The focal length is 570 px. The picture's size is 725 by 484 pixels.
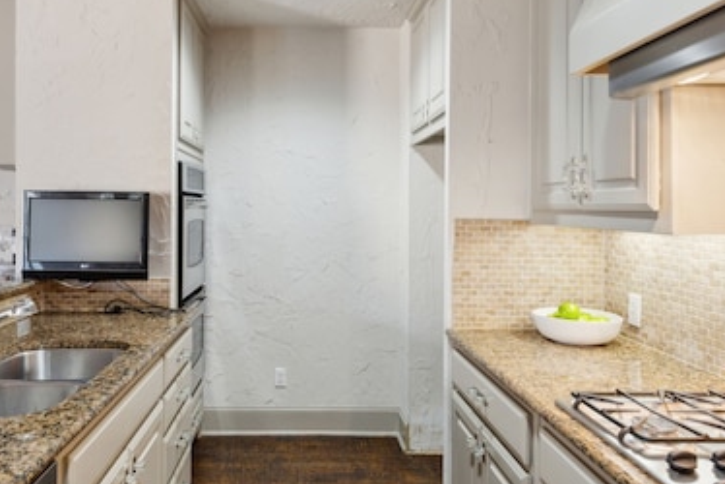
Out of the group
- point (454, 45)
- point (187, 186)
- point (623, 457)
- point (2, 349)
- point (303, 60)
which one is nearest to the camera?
point (623, 457)

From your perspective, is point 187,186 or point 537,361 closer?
point 537,361

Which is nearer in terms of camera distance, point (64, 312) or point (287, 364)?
point (64, 312)

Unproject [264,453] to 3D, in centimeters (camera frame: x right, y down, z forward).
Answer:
(-57, 119, 326)

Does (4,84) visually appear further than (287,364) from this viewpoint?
No

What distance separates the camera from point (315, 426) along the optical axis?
11.7 feet

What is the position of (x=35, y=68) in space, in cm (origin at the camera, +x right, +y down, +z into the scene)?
(-151, -80, 243)

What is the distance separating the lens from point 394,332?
356 centimetres

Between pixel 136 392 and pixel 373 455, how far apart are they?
6.12 ft

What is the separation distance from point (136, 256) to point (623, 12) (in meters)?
2.07

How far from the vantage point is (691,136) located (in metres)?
1.53

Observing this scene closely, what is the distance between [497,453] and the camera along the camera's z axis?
1.85m

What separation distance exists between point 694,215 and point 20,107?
265 cm

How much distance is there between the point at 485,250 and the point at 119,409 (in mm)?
1449

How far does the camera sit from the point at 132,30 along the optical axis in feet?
8.10

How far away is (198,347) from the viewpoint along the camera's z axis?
3119mm

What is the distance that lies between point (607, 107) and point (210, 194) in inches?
92.3

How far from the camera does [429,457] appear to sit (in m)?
3.31

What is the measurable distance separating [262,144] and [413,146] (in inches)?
36.3

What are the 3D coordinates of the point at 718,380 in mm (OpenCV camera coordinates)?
(1022, 395, 1795)

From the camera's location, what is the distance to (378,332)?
3.55 metres

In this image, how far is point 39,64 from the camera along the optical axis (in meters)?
2.43

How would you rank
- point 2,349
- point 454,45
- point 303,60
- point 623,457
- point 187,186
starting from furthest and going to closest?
point 303,60
point 187,186
point 454,45
point 2,349
point 623,457
